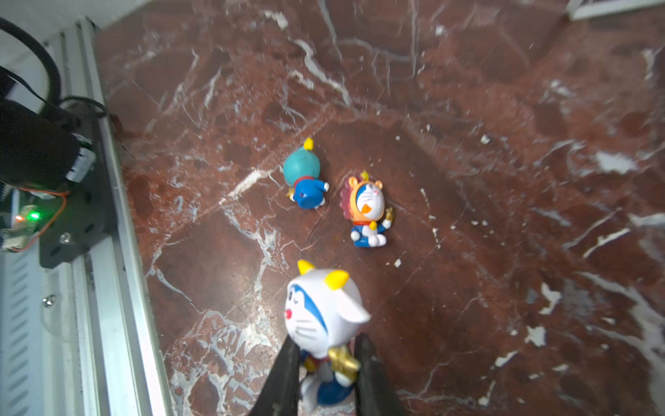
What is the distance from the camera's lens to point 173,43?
0.317 m

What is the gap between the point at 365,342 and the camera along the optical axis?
85mm

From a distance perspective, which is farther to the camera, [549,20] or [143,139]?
[143,139]

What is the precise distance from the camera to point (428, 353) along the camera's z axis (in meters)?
0.142

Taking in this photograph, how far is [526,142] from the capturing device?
0.175 metres

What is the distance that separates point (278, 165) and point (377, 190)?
97 mm

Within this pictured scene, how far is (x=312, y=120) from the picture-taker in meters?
0.223

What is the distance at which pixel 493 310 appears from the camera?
0.143 metres

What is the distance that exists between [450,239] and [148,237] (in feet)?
0.827

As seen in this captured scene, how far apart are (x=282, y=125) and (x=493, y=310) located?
0.705 feet

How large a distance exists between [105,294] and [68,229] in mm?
75

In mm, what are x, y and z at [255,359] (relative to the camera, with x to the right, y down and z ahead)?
(-47, 96, 160)

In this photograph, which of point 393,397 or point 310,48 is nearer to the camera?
point 393,397

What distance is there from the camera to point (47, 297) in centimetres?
20.4

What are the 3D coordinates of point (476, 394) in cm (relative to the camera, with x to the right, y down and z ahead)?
(8.6, 9.7, 13.1)

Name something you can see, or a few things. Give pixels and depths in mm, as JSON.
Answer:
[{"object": "white-gold figurine", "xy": [322, 309], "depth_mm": 75}]

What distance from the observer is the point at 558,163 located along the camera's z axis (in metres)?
0.166

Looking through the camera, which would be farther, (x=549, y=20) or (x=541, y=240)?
(x=549, y=20)
